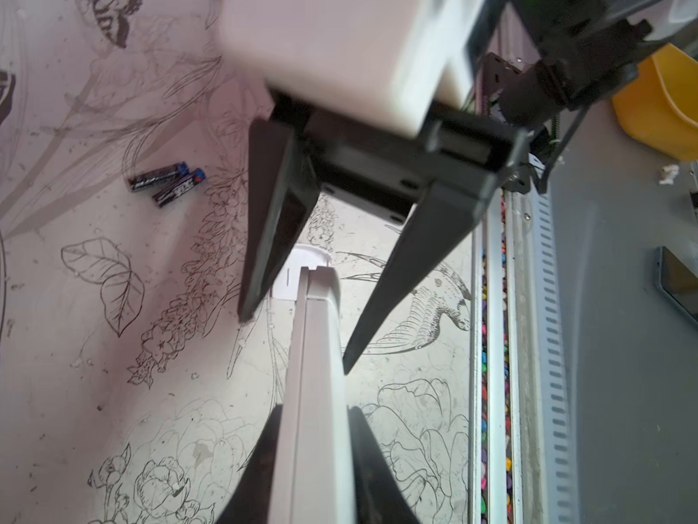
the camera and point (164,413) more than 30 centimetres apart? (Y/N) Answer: N
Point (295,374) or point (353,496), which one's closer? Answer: Point (353,496)
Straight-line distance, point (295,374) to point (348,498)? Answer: About 3.1 centimetres
